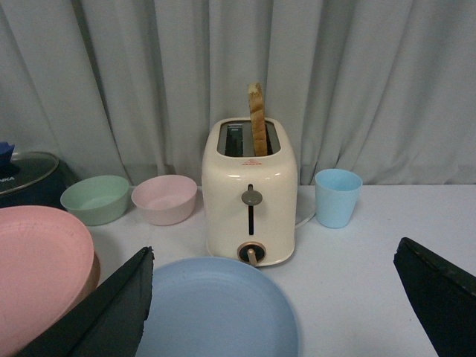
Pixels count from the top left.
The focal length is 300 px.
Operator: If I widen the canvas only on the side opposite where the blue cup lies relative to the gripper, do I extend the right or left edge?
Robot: left
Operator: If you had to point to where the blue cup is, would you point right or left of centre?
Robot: right
